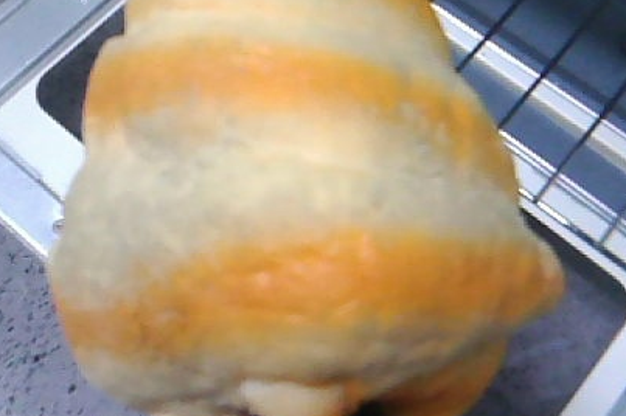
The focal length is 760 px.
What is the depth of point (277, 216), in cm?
9.1
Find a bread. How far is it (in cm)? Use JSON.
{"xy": [281, 202], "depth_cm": 9.1}
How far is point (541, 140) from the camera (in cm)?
29.5
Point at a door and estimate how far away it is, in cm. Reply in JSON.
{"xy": [623, 404], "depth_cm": 25.9}
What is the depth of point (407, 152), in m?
0.099
